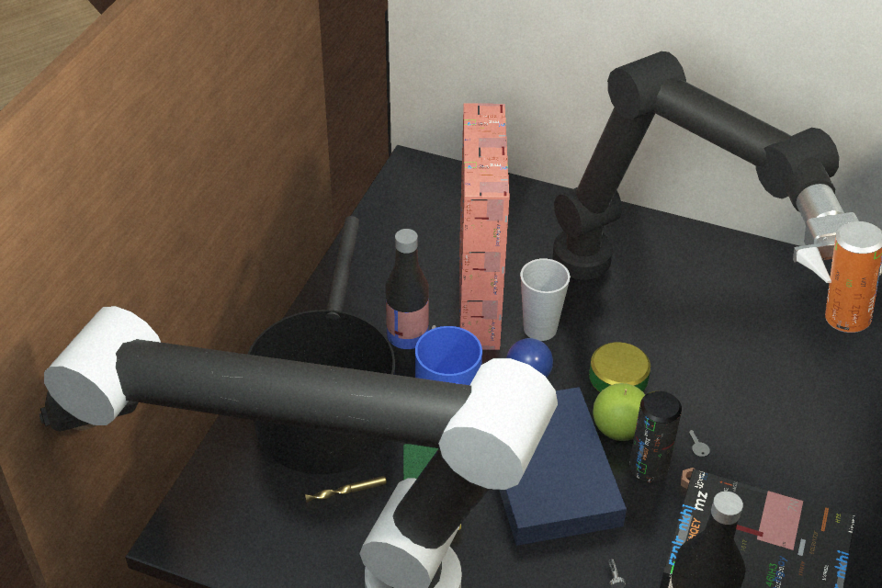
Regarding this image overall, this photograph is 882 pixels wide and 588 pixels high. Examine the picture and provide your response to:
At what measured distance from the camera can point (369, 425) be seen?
1.309 meters

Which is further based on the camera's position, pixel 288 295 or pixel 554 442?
pixel 288 295

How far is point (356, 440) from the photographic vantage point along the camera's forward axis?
1.681 m

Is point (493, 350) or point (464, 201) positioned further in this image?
point (493, 350)

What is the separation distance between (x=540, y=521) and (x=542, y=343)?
29.1cm

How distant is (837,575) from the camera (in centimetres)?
153.8

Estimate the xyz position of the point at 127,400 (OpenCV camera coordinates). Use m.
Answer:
(-0.345, 0.117, 1.403)

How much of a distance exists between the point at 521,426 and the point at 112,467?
0.811 metres

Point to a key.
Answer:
[698, 446]

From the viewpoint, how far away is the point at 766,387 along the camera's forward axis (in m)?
1.830

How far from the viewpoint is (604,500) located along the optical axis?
163.9 centimetres

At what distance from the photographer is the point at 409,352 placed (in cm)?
182.6

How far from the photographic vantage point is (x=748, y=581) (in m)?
1.532

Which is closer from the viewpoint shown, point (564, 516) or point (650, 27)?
point (564, 516)

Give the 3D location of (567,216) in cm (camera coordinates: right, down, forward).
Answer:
(19.0, -11.7, 191.9)

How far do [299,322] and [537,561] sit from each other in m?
0.464

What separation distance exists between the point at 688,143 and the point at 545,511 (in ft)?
2.217

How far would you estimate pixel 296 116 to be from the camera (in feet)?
6.996
